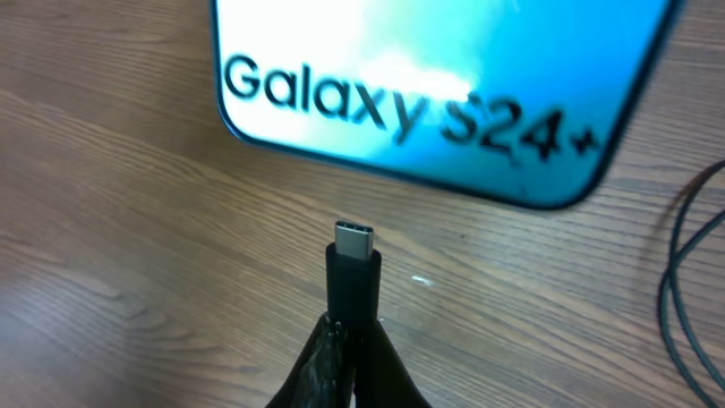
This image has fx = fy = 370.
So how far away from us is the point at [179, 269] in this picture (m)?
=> I'd estimate 0.380m.
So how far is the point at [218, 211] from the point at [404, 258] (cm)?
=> Looks like 19.7cm.
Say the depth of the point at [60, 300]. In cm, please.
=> Depth: 41.6cm.
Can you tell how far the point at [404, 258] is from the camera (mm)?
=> That's 322mm.
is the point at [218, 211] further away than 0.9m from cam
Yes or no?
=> No
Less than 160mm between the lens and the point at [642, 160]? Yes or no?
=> No
